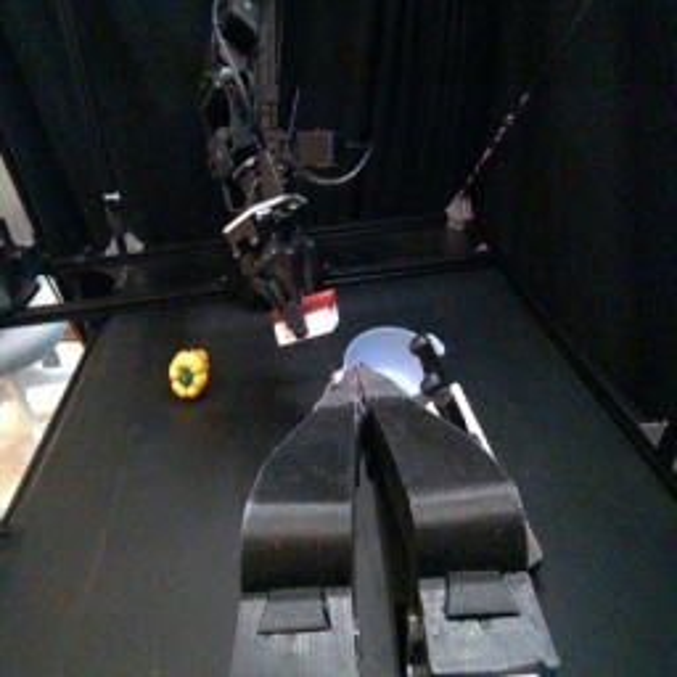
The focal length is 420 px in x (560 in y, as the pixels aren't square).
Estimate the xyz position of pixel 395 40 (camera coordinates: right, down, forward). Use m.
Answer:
(0.110, -0.445, 0.829)

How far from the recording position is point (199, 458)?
0.51 m

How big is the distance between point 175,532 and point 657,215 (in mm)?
681

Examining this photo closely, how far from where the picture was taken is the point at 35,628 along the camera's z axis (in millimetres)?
375

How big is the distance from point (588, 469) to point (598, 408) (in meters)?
0.10

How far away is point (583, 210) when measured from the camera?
0.68 m

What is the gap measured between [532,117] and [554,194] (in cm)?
12.1

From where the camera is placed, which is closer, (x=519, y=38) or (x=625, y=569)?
(x=625, y=569)

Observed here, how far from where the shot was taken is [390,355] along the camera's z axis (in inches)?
24.08

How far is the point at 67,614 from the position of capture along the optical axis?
382mm

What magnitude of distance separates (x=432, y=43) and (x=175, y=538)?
81.6 centimetres

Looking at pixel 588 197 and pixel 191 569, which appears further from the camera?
pixel 588 197

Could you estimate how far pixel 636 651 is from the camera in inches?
13.51

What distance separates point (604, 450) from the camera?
496 millimetres

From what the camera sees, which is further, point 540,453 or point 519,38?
point 519,38

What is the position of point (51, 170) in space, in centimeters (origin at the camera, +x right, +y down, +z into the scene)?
(-60.0, -25.8, 85.3)

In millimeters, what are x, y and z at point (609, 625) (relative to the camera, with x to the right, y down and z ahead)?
(234, 189, 358)

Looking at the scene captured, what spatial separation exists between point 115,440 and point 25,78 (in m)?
0.62

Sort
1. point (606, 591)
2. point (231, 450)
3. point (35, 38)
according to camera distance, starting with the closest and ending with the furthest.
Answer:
1. point (606, 591)
2. point (231, 450)
3. point (35, 38)

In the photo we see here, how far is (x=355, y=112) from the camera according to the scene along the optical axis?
0.87 meters

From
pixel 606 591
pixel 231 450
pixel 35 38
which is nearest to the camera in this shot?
pixel 606 591

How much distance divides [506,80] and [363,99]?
0.943ft

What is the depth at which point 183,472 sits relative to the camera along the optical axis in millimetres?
494
